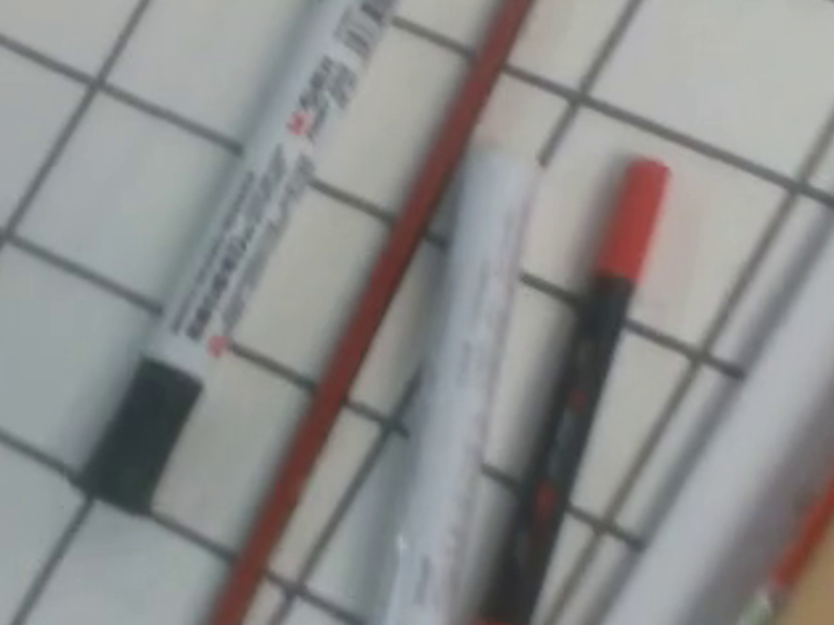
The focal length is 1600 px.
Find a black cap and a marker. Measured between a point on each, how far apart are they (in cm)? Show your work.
Black cap: at (125, 464), depth ≈ 32.6 cm
Marker: at (274, 173), depth ≈ 34.1 cm
Offset across the image ≈ 6.9 cm
Depth offset = 34.1 - 32.6 = 1.5 cm
Distance = √(offset across the image² + depth offset²) = √(6.9² + 1.5²) = 7.1 cm
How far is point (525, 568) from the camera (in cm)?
30.9
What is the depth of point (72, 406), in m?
0.340
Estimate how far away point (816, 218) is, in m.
0.318
